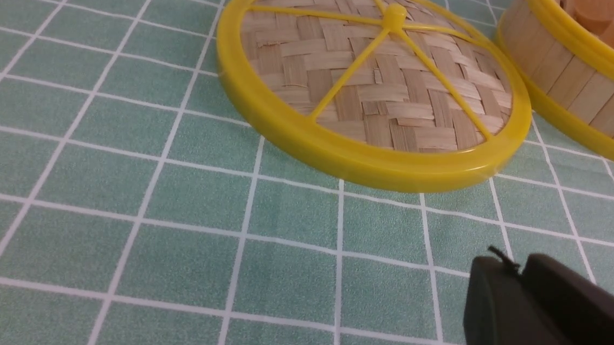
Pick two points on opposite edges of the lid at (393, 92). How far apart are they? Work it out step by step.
Actual size ~ 20.4 cm
Edges: (217, 29), (524, 139)
Apparent size = sqrt((524 - 217)**2 + (139 - 29)**2) = 326 px
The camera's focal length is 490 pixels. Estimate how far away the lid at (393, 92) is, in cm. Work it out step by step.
Distance = focal length * actual size / apparent size = 490 * 20.4 / 326 = 30.7 cm
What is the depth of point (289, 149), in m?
0.268
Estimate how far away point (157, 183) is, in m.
0.237
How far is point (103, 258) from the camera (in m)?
0.205
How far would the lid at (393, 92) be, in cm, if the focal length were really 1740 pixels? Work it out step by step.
Distance = focal length * actual size / apparent size = 1740 * 20.4 / 326 = 108.9 cm
